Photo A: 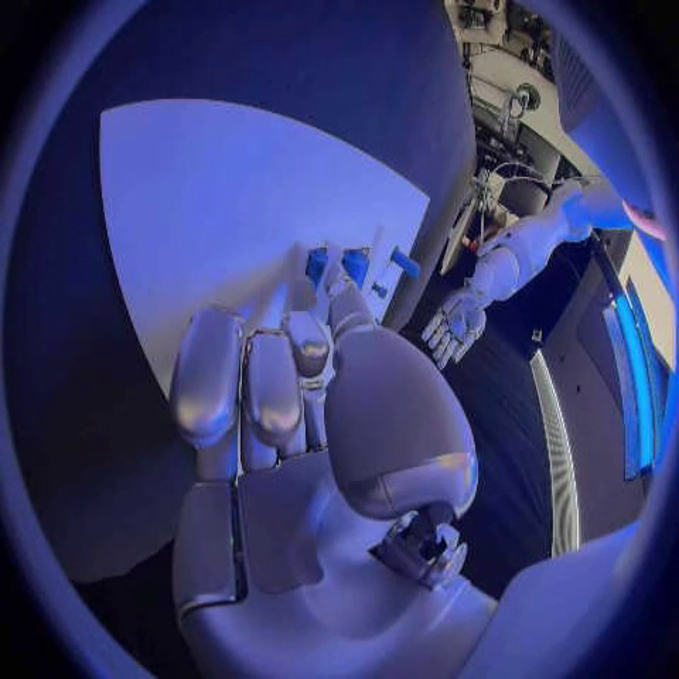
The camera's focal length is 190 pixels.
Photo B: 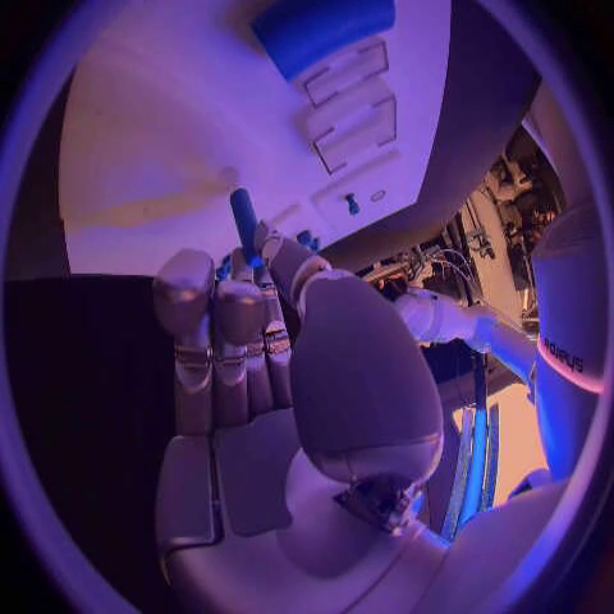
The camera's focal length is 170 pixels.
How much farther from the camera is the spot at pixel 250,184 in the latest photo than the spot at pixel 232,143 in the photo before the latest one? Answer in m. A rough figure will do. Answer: 0.07 m
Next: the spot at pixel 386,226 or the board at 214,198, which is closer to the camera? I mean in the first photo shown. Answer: the board at 214,198
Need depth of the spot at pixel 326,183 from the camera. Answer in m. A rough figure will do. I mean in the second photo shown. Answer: 0.17 m
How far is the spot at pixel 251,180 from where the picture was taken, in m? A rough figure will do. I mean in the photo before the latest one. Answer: 0.08 m
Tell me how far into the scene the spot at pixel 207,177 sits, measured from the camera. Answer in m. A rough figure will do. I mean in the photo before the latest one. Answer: 0.07 m
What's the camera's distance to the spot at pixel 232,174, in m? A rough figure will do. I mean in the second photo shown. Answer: 0.12 m
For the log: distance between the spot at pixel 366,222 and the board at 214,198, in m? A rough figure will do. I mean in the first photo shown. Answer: 0.15 m
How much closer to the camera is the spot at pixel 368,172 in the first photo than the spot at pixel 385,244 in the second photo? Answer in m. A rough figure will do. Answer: 0.32 m
